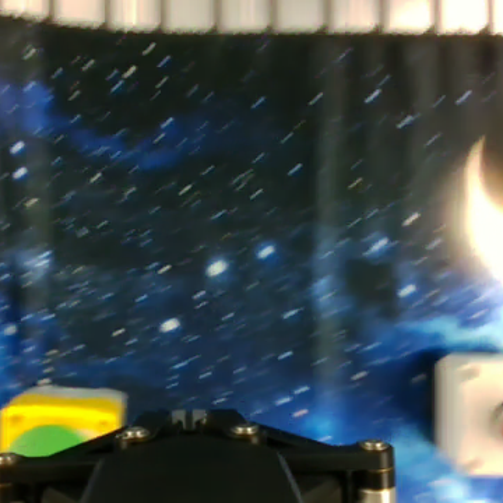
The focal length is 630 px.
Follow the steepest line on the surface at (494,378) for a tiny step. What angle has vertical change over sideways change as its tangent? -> About 7 deg.
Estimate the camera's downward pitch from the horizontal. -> About 83 deg.
